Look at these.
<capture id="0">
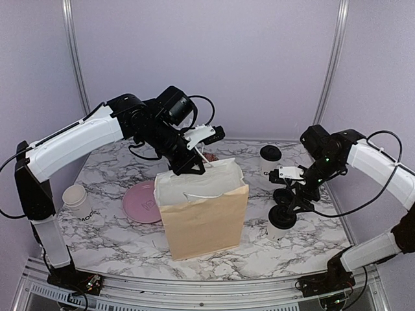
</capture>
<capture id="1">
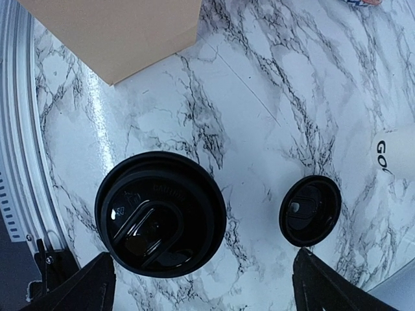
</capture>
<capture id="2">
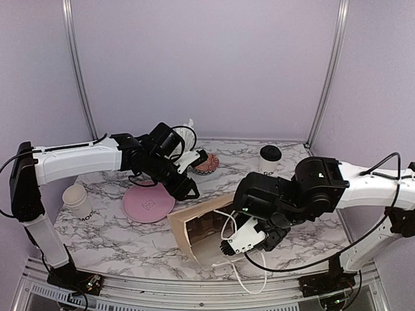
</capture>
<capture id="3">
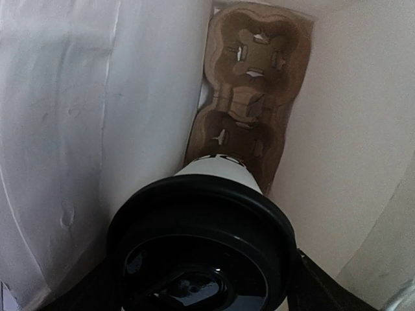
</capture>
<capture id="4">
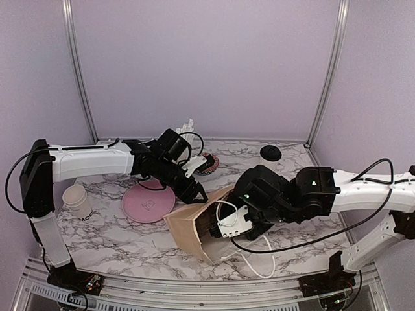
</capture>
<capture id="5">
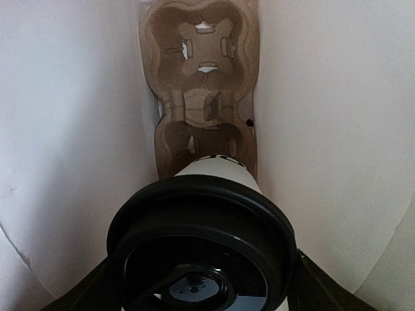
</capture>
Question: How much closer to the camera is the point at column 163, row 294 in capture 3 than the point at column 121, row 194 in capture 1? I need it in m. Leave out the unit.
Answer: 0.047

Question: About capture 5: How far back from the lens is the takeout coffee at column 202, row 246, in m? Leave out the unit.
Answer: 0.072

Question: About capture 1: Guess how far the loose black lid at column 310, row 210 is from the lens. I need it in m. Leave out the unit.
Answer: 0.252

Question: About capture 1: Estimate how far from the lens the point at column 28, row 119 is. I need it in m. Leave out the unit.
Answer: 0.237

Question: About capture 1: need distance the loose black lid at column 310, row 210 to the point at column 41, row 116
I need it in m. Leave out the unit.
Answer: 0.363

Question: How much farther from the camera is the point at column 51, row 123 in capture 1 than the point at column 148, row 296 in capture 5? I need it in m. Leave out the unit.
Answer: 0.158

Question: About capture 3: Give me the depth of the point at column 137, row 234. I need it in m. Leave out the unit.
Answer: 0.072

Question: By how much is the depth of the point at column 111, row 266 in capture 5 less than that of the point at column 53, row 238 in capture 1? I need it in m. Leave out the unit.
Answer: 0.166

